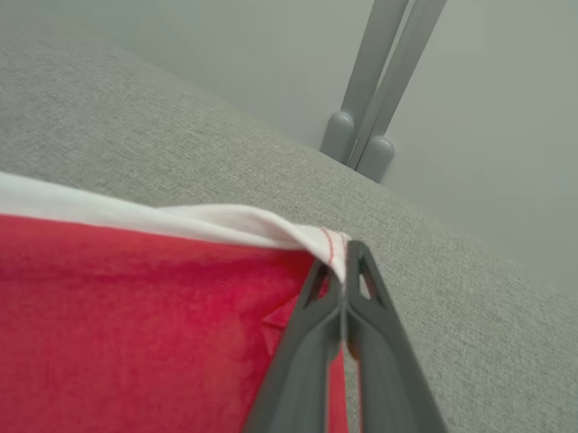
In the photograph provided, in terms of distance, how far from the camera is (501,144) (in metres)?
0.439

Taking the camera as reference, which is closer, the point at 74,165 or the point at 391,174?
the point at 74,165

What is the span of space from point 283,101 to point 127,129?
1.243 feet

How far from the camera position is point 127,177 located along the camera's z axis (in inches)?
7.88

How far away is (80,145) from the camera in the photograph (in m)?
0.208

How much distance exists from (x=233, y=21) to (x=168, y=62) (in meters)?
0.159

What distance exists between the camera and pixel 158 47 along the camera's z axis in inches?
24.86

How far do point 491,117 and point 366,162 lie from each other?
0.610 feet

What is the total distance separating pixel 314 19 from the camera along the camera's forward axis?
0.477 m

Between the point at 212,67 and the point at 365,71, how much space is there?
0.258 metres

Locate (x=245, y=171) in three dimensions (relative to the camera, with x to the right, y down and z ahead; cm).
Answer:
(-2.6, -2.7, 23.0)

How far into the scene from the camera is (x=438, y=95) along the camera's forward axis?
444 millimetres

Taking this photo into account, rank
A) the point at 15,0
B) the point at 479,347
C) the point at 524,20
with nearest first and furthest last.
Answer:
1. the point at 479,347
2. the point at 15,0
3. the point at 524,20

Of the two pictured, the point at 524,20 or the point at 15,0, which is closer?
the point at 15,0

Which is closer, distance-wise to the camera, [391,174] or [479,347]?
[479,347]

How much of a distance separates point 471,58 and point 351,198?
0.288 metres

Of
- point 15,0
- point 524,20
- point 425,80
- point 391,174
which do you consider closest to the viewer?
point 15,0

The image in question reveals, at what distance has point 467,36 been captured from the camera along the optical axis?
1.285ft

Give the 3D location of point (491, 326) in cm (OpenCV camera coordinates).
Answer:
(11.2, 6.1, 19.0)

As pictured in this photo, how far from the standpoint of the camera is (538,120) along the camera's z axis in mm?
402

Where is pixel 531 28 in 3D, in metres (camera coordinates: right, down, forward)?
(0.253, -0.197, 0.356)

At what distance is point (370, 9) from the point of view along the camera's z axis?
436 mm

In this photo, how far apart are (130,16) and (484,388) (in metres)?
0.703
